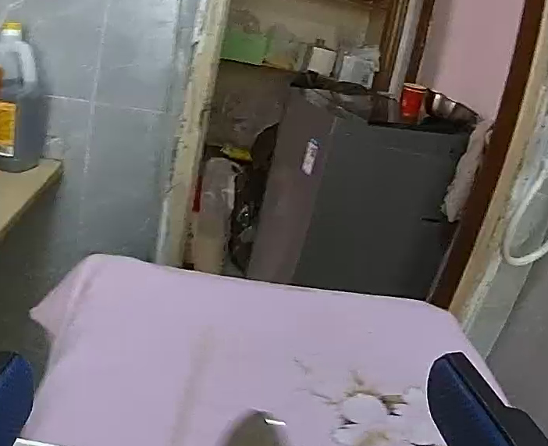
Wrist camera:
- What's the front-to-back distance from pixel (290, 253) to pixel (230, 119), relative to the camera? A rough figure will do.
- About 587 mm.
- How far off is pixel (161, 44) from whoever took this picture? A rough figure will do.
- Pixel (161, 44) sits about 777 mm away.
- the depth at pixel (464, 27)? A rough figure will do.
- 1537 mm or so.
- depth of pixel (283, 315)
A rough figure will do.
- Somewhere near 548 mm.
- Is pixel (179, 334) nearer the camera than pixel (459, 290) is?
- yes
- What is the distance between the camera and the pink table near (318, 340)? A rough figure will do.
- Roughly 526 mm from the viewpoint.
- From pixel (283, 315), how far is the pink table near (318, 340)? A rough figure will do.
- Around 51 mm, point to point.
